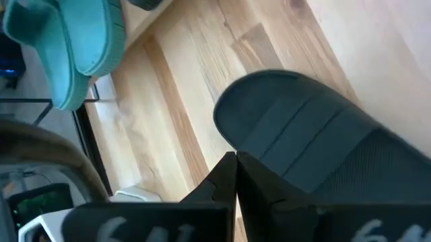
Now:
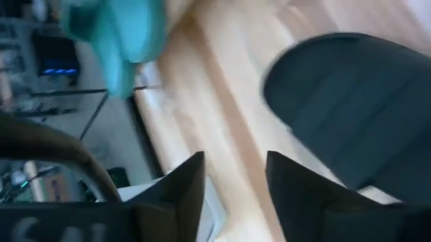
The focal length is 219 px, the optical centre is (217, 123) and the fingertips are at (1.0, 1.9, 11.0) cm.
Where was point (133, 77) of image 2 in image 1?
[84, 89]
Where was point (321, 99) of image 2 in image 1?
[265, 128]
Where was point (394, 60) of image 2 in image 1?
[323, 100]
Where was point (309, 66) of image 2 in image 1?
[256, 97]
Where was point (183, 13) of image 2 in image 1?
[141, 33]
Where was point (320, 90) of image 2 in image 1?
[264, 120]
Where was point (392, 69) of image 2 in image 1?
[320, 108]
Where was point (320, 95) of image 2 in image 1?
[264, 124]
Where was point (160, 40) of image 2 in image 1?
[117, 56]
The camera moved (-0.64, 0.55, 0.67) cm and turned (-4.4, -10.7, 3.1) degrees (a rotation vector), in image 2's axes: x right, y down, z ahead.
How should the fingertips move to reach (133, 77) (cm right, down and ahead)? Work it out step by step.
Match in image 1: (84, 89)
Lens distortion: small
Corrected for the turn = (84, 89) rotated by (4.4, 10.7, -3.1) degrees = (132, 81)
Disparity in y = 81 - 77 = 4 px, too small to triangulate
Depth by eye: about 32.0 cm
Right of the camera = (x - centre x) * depth / focal length = (133 - 217) * 32.0 / 219 = -12.3 cm
Down from the camera = (y - centre y) * depth / focal length = (77 - 123) * 32.0 / 219 = -6.7 cm
Offset = (right, down, depth) - fingertips = (-12.3, -6.7, 32.0) - (1.0, 1.9, 11.0) = (-13.3, -8.6, 21.0) cm
Is that point where the fingertips would close? no
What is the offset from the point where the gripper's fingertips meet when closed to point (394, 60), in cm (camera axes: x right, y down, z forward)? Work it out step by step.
Match in image 1: (323, 100)
Lens distortion: small, but the point shifts too little to triangulate reliably
Depth by eye: about 13.6 cm
Right of the camera: about 11.2 cm
Down from the camera: about -4.0 cm
Offset = (right, down, depth) - fingertips = (11.2, -4.0, 13.6) - (1.0, 1.9, 11.0) = (10.2, -5.9, 2.6) cm
Is that point where the fingertips would close? no
